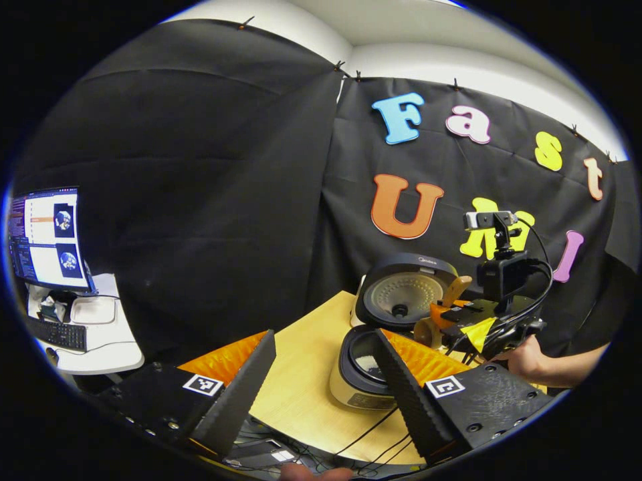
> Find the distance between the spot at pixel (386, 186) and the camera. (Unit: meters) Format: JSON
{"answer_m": 0.914}
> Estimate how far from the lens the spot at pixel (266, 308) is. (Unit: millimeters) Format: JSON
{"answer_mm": 971}
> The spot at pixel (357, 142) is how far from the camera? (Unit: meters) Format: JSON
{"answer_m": 0.942}
